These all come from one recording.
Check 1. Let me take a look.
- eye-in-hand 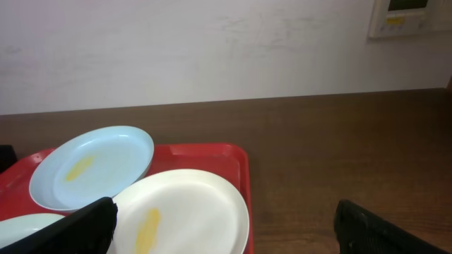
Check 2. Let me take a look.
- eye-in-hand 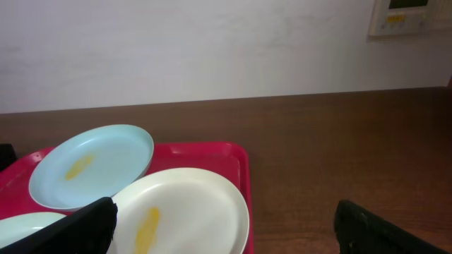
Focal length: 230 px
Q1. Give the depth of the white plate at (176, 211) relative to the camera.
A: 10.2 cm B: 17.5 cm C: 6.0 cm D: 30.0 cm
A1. D

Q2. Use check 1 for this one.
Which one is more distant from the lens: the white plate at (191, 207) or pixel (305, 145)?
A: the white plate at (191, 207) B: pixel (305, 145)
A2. B

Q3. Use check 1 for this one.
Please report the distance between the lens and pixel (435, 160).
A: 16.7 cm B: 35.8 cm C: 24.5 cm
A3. B

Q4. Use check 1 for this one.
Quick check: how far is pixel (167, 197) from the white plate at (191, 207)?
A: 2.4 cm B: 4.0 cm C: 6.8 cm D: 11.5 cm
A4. B

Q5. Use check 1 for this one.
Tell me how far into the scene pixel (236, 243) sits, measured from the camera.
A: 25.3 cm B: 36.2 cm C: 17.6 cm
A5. A

